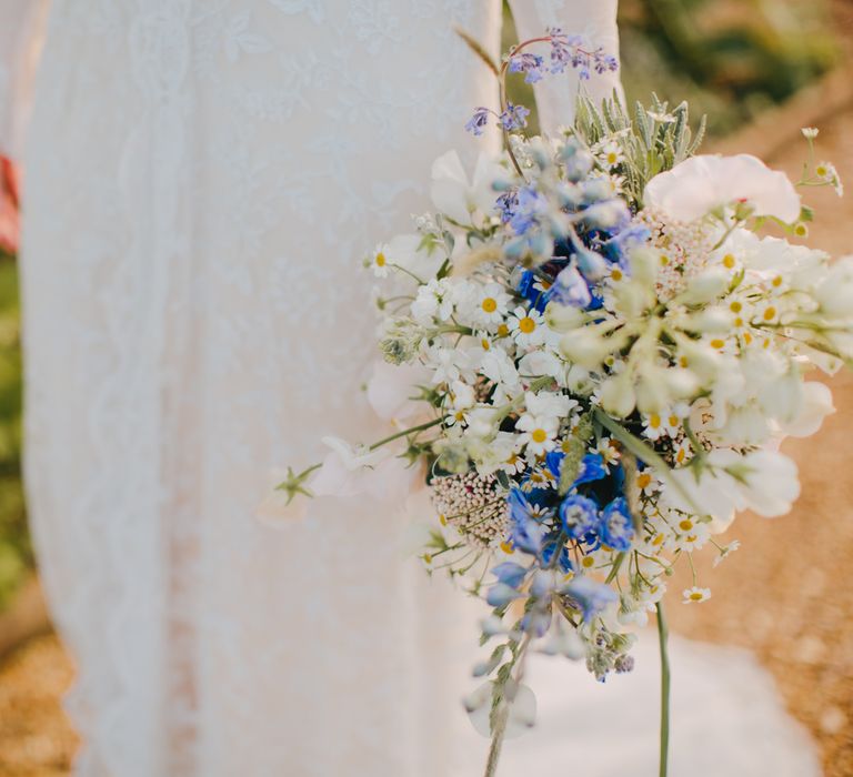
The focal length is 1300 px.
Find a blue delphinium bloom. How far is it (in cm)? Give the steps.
Position in the image: (524, 524)
Opposite edges: (512, 488), (535, 555)
Apparent span = √((535 − 512)² + (555 − 488)²) = 71 px
Actual span ≈ 3.6 cm
Depth = focal length × actual span ÷ apparent span = 1300 × 3.6 ÷ 71 = 65.9 cm
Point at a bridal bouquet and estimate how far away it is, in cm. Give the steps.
Position in the image: (595, 369)
Opposite edges: (490, 768), (668, 108)
Apparent span = √((668 − 490)² + (768 − 108)²) = 684 px
Actual span ≈ 36.4 cm
Depth = focal length × actual span ÷ apparent span = 1300 × 36.4 ÷ 684 = 69.2 cm
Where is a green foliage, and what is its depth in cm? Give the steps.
Position in the image: (641, 137)
Opposite edges: (575, 119), (695, 151)
Apparent span = √((695 − 575)² + (151 − 119)²) = 124 px
Actual span ≈ 7.0 cm
Depth = focal length × actual span ÷ apparent span = 1300 × 7.0 ÷ 124 = 73.4 cm
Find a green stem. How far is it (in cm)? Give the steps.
Position in the image: (405, 433)
Opposite edges: (369, 448), (442, 419)
Apparent span = √((442 − 369)² + (448 − 419)²) = 79 px
Actual span ≈ 4.5 cm
Depth = focal length × actual span ÷ apparent span = 1300 × 4.5 ÷ 79 = 74.1 cm
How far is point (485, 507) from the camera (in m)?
0.732
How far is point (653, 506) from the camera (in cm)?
71.4
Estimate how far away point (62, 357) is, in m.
0.964
